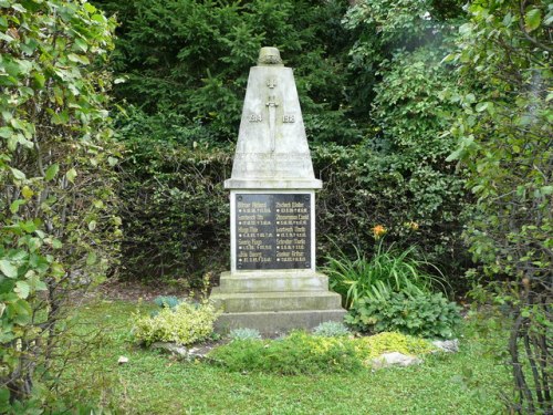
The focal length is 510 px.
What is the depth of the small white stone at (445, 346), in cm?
595.5
